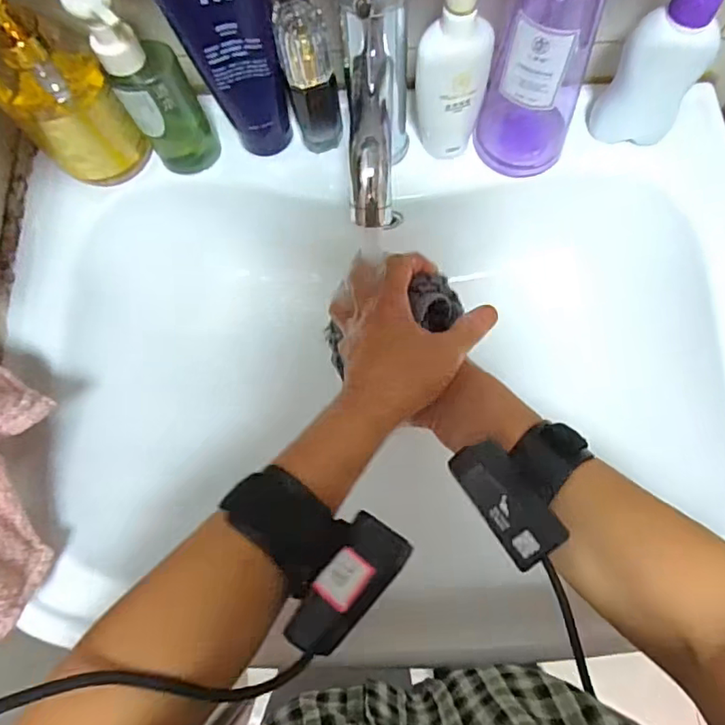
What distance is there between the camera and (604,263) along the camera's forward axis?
501 millimetres

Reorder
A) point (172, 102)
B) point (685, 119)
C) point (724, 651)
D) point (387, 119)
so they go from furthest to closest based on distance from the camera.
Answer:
point (685, 119) > point (172, 102) > point (387, 119) > point (724, 651)

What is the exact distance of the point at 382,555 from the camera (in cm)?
28.4

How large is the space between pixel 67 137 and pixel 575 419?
493 mm

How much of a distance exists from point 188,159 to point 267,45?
0.125 m

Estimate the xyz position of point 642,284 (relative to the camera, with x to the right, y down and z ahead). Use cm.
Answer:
(25.7, -7.2, 47.4)

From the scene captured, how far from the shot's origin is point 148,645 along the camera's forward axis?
240 mm

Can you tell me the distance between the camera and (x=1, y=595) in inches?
12.93

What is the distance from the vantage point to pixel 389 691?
309mm

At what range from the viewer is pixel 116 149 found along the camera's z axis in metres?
0.416

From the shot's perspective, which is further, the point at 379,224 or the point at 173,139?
the point at 173,139

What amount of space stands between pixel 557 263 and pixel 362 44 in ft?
0.971

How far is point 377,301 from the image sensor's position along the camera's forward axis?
1.094ft

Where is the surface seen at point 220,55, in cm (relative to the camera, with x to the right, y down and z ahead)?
(-9.5, -20.7, 36.0)

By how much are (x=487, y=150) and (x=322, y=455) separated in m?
0.295

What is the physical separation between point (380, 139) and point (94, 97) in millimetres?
211

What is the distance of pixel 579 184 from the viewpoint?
49.5 cm

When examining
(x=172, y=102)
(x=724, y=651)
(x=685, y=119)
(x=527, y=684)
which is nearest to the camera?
(x=724, y=651)

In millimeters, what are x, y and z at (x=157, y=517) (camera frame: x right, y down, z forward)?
(-165, 125, 454)

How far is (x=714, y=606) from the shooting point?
25.0 centimetres

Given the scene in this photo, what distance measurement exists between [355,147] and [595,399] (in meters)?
0.340

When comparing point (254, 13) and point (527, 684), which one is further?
point (254, 13)

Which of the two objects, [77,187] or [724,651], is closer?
[724,651]
